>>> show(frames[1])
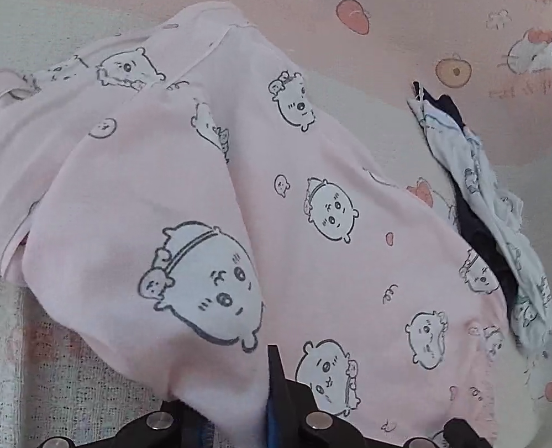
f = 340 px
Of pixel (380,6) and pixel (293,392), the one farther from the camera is pixel (380,6).
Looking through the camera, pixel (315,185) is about 0.187 m away.
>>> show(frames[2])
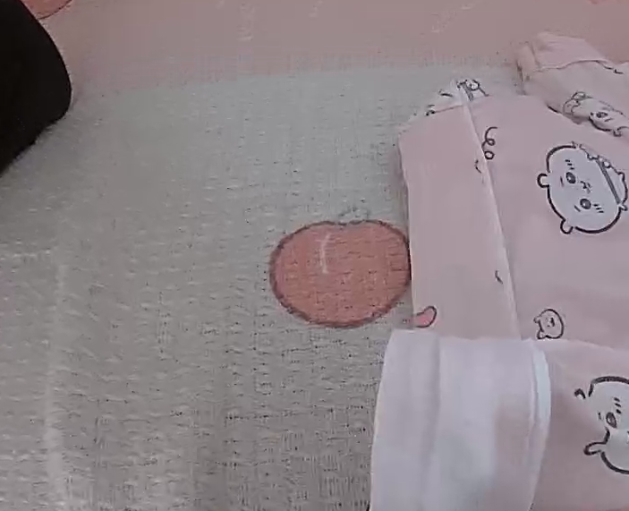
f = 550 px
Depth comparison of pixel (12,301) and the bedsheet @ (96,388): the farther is pixel (12,301).
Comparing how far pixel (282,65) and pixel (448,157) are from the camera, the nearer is pixel (448,157).
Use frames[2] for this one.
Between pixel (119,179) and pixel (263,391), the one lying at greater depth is pixel (119,179).
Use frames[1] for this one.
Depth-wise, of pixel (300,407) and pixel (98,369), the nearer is pixel (300,407).
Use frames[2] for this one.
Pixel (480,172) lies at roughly 0.209 m from the camera.
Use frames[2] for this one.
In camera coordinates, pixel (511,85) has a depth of 0.289 m.
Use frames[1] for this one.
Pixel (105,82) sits 0.127 m from the camera.
